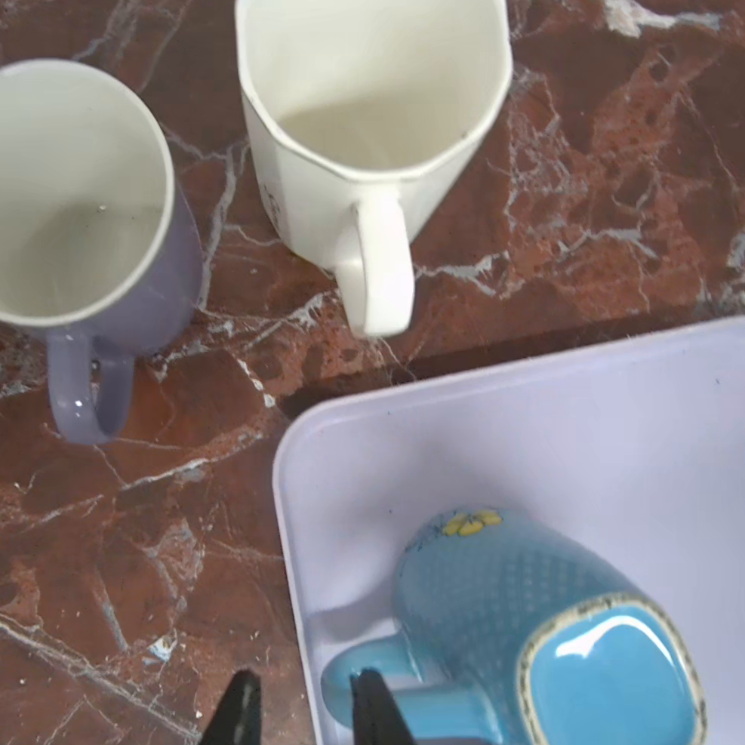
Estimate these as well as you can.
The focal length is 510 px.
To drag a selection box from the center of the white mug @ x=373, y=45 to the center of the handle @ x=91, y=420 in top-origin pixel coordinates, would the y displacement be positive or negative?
positive
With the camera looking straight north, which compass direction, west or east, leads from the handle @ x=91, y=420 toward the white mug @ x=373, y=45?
east
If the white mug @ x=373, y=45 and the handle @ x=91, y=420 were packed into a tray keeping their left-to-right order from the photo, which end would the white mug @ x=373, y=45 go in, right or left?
right
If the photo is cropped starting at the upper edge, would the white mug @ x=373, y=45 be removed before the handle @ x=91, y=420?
yes
